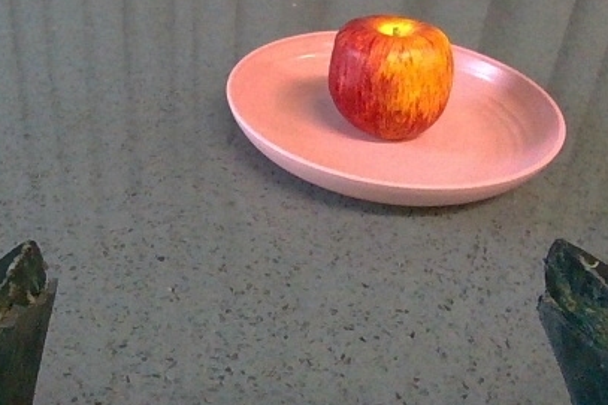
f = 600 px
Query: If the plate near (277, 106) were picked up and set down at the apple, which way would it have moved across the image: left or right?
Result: Right
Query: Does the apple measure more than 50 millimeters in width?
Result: Yes
